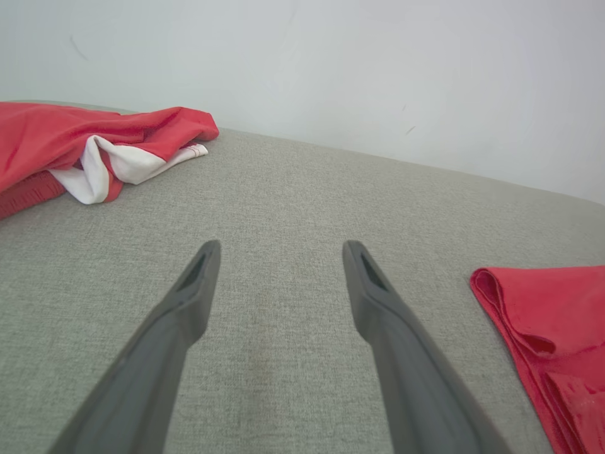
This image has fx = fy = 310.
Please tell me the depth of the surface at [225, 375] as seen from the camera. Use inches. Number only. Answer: 6.1
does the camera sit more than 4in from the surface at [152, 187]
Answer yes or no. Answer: Yes
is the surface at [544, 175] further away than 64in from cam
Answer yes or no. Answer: No
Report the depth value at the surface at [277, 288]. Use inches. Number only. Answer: 7.8
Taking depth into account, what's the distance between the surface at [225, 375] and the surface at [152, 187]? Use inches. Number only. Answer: 6.2
